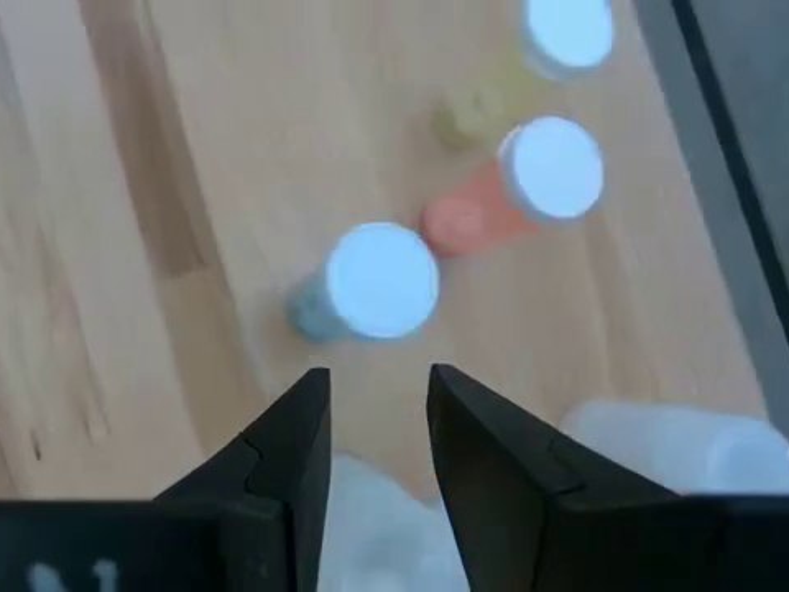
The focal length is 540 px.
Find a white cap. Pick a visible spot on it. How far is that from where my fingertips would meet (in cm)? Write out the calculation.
Where the fingertips would meet: pixel (381, 390), depth: about 10.9 cm
White cap: pixel (549, 157), depth: about 13.0 cm
Ahead = object depth - fingertip depth = 13.0 - 10.9 = 2.1 cm
Right of the fingertips: about 4.3 cm
Down from the fingertips: about -5.3 cm
Distance = sqrt(ahead^2 + right^2 + down^2) = sqrt(2.1^2 + 4.3^2 + (-5.3)^2) = 7.1 cm
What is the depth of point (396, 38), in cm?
19.3
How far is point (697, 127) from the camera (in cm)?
147.7
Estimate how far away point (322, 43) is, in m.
0.192
